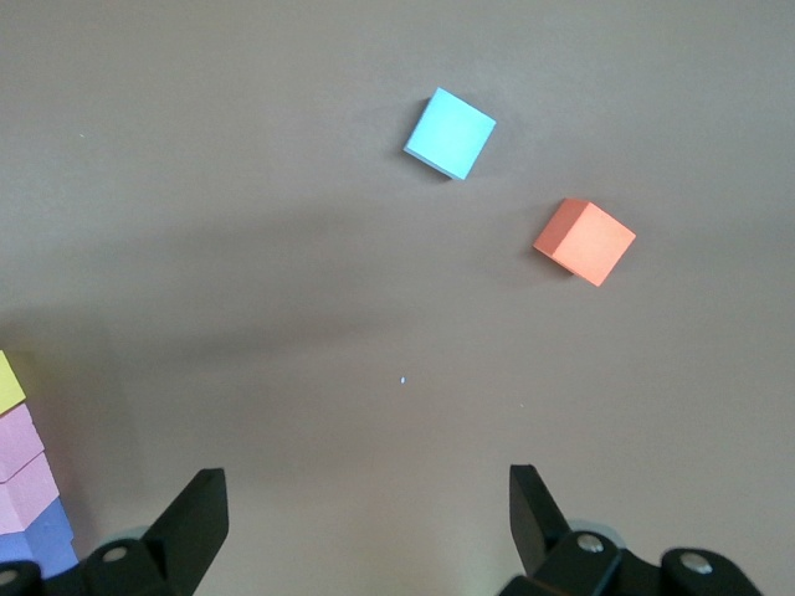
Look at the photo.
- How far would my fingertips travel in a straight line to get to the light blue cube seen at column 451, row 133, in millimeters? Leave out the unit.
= 341
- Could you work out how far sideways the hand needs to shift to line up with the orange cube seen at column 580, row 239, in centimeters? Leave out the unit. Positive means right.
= +18.7
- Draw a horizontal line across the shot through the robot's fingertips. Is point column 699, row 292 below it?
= no
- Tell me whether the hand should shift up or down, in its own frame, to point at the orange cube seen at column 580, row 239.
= up
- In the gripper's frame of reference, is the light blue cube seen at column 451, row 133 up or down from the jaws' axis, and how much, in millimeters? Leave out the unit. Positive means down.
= -176
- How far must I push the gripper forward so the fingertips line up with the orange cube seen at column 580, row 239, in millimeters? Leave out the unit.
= 307
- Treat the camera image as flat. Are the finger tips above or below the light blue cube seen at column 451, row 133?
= below
